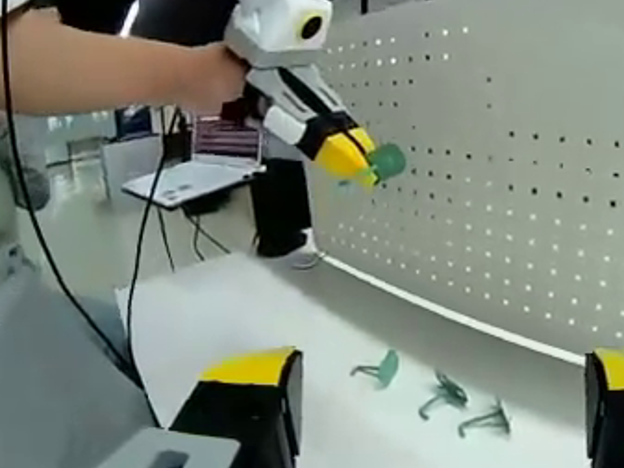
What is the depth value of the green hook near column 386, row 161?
Around 28.0 centimeters.

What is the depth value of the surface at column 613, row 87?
Around 22.1 centimeters.

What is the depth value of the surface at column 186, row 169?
Around 100.1 centimeters.

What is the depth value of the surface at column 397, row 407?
Around 33.6 centimeters.

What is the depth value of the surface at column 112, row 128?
Around 463.6 centimeters.

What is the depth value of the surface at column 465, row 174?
Around 37.6 centimeters.

